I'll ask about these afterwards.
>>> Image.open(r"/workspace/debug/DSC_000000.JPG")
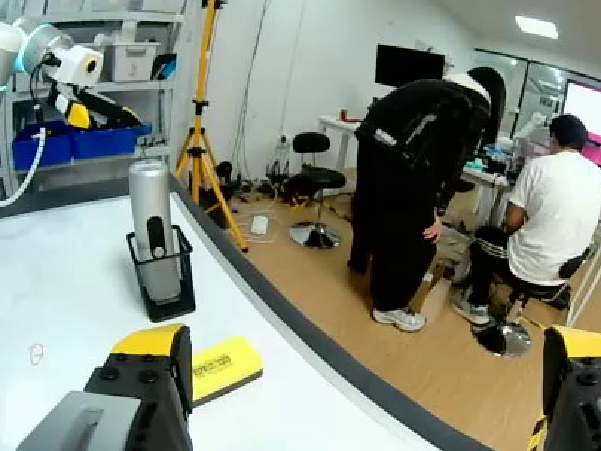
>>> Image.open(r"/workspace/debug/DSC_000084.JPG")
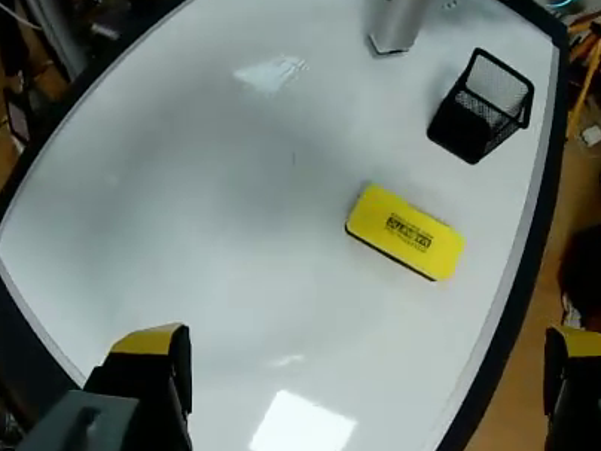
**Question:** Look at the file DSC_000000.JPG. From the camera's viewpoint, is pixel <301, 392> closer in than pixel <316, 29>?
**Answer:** Yes

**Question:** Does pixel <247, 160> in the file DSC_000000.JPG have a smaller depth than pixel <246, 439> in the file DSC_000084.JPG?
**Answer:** No

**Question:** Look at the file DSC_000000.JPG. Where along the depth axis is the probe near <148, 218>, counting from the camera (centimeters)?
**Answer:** 35 cm

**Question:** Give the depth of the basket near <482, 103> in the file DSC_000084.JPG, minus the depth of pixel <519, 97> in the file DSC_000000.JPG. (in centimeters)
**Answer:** -395 cm

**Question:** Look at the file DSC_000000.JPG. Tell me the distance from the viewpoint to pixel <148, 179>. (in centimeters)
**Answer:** 33 cm

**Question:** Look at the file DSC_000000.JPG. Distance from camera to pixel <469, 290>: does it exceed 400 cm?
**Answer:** No

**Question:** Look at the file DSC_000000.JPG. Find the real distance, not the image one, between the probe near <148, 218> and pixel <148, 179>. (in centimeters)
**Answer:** 5 cm

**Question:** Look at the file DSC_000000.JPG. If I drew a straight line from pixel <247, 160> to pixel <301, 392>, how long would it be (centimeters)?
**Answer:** 275 cm

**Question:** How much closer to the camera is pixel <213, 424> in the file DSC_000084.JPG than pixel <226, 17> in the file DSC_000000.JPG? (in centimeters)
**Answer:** 193 cm

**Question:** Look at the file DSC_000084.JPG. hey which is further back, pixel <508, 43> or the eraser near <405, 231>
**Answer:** Pixel <508, 43>

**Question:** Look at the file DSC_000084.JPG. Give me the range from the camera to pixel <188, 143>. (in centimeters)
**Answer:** 32 cm

